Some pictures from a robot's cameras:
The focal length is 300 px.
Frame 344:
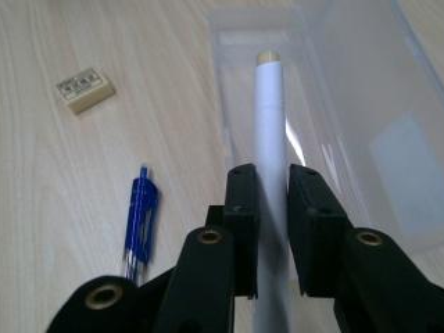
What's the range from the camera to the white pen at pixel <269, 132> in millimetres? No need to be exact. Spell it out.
Ninety-one millimetres

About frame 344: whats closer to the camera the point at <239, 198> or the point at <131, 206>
The point at <239, 198>

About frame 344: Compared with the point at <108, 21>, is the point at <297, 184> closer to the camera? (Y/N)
Y

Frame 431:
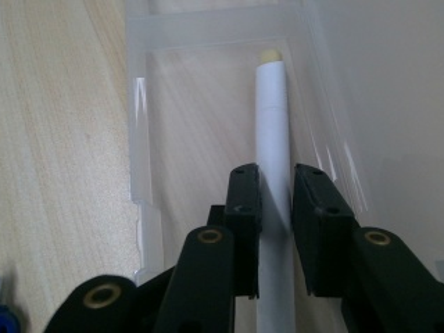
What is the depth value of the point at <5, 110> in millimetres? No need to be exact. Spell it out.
One hundred thirty-four millimetres

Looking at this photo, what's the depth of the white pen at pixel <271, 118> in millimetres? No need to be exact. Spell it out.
Ninety-four millimetres

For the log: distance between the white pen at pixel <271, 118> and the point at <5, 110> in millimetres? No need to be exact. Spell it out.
One hundred fourteen millimetres

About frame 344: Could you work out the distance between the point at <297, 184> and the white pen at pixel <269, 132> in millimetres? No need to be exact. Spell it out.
Nineteen millimetres

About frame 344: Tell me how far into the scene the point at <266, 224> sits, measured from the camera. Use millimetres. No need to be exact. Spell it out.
Eighty-five millimetres

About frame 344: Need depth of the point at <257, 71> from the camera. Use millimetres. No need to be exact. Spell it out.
One hundred two millimetres

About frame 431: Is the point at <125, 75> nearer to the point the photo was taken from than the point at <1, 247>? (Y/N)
N

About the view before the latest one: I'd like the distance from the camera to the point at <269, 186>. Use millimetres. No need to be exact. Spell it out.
Eighty-seven millimetres

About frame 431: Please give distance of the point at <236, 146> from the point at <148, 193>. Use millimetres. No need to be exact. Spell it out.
Forty millimetres

